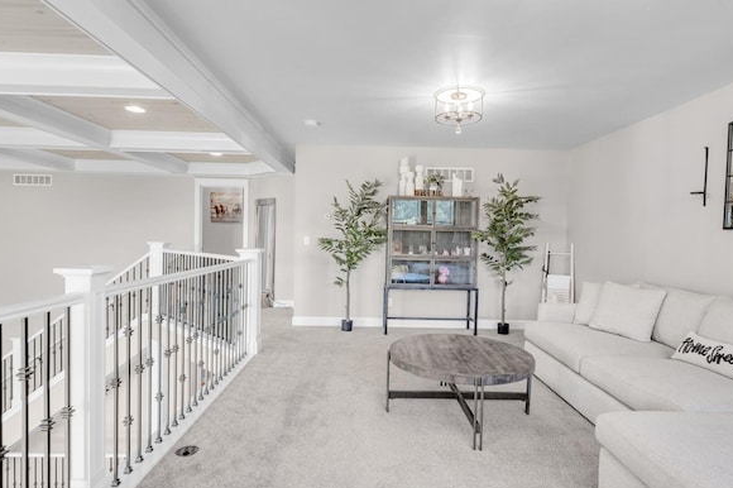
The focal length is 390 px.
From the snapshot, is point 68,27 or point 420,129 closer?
point 68,27

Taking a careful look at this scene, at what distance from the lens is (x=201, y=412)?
2.65 metres

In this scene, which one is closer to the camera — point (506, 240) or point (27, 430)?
point (27, 430)

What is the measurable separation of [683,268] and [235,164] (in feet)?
21.1

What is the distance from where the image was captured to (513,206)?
192 inches

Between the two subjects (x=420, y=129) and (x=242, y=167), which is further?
(x=242, y=167)

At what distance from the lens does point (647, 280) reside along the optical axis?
3749mm

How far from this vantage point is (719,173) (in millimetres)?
3038

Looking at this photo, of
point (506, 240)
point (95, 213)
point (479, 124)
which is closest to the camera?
point (479, 124)

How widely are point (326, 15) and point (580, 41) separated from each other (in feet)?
5.10

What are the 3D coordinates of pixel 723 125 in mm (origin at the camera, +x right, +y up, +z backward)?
(2774, 917, -3023)

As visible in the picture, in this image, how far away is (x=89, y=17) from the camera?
5.98ft

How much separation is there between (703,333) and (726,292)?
0.65 metres

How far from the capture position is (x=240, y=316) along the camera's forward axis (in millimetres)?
3843

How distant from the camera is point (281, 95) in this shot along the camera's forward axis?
3.45m

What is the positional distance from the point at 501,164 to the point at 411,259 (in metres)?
1.81

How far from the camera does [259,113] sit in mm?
4015

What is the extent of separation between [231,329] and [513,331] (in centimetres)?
363

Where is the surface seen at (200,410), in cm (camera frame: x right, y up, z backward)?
(-114, -115, -266)

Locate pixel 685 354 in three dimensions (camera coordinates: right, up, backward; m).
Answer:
(2.08, -0.72, -2.52)

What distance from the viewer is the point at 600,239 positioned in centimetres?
449

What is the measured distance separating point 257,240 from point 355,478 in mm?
5772

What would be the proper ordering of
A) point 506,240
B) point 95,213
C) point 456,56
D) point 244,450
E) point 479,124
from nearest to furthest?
point 244,450 < point 456,56 < point 479,124 < point 506,240 < point 95,213
